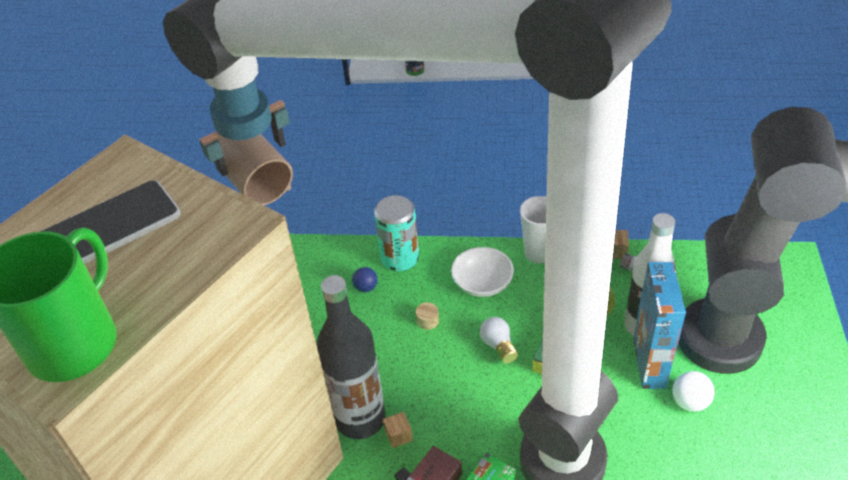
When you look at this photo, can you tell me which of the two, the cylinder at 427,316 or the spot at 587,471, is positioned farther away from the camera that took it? The cylinder at 427,316 lies farther out.
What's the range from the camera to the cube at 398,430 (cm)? 124 cm.
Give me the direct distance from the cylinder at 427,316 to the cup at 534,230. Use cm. It's about 22 cm.
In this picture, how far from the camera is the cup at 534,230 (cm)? Roughly 142 cm.
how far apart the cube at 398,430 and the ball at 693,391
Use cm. Roughly 42 cm.
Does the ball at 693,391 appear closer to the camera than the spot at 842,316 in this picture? Yep.
